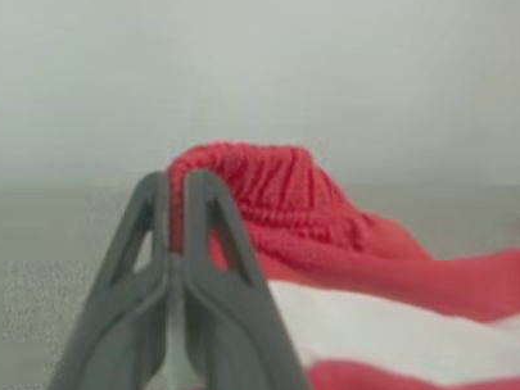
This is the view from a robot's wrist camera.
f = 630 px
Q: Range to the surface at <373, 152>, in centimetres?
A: Roughly 72 centimetres
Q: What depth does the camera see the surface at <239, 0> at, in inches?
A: Roughly 21 inches
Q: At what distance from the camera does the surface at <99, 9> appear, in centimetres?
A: Roughly 49 centimetres
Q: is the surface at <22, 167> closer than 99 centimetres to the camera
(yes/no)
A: Yes
